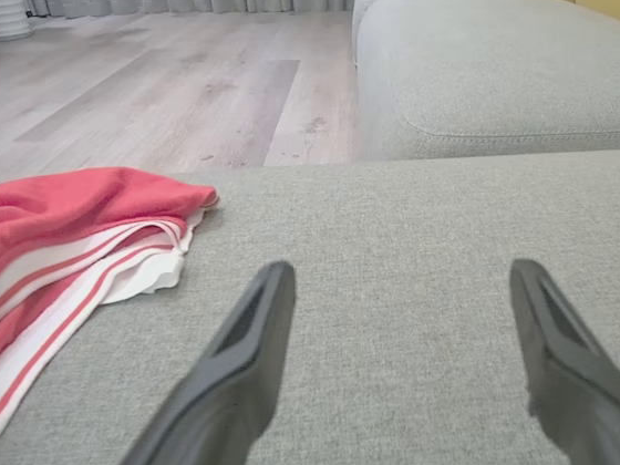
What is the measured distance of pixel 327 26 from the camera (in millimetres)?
3021

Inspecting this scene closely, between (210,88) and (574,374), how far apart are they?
6.713 feet

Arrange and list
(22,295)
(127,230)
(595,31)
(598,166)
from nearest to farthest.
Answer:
(22,295) < (127,230) < (598,166) < (595,31)

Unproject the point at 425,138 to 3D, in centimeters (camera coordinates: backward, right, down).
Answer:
(-58.9, 12.9, -10.4)

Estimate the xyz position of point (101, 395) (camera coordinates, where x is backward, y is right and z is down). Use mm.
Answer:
(-221, -79, 63)

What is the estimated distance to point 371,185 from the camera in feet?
1.22

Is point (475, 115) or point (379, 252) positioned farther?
point (475, 115)

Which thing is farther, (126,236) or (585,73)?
(585,73)

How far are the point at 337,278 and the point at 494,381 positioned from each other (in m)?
0.10

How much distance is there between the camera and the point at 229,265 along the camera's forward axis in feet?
0.95

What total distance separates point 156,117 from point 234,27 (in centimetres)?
154.6

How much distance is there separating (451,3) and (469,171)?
0.92 metres

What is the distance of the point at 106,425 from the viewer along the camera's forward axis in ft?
0.68

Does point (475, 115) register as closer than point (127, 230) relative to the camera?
No

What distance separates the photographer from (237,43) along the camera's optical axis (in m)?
2.70

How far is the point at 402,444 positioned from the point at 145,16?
3.76 m

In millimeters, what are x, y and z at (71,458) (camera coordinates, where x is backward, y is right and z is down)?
(-198, -81, 78)

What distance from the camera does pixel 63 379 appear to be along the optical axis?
9.09 inches

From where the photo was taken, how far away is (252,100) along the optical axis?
187.3 centimetres

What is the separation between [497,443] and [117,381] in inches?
5.81

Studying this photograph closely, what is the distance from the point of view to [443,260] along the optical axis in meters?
0.27

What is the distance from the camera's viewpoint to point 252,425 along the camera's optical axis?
0.280 ft

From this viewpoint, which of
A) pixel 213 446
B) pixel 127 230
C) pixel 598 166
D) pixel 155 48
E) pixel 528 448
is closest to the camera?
pixel 213 446
